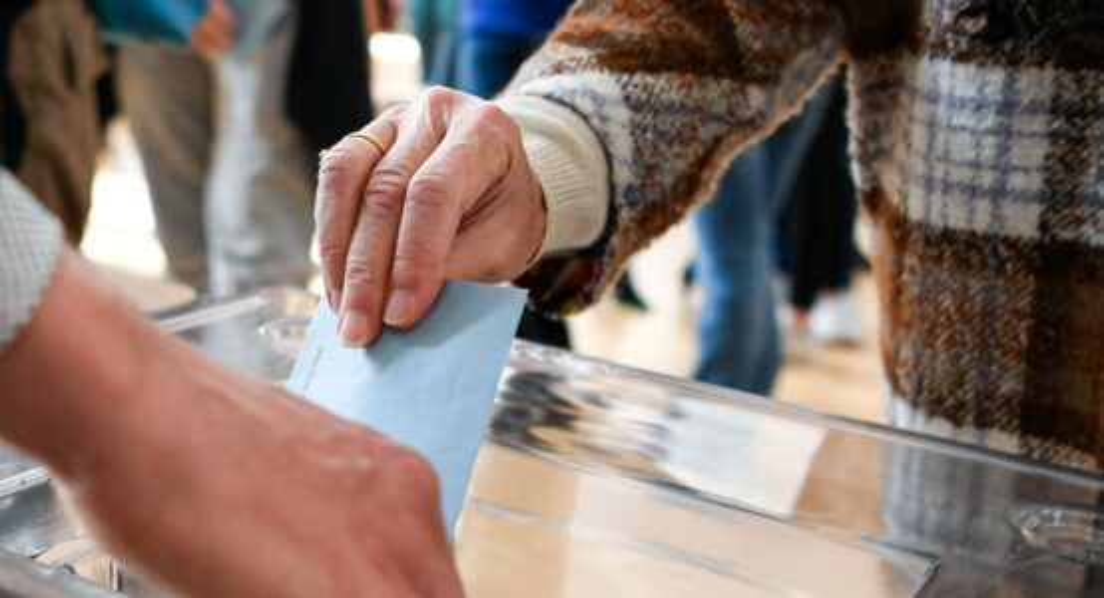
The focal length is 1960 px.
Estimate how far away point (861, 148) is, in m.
1.00
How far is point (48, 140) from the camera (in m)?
1.37
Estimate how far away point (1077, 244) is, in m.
0.94
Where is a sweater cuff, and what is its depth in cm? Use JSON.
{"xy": [564, 172], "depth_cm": 93.9}
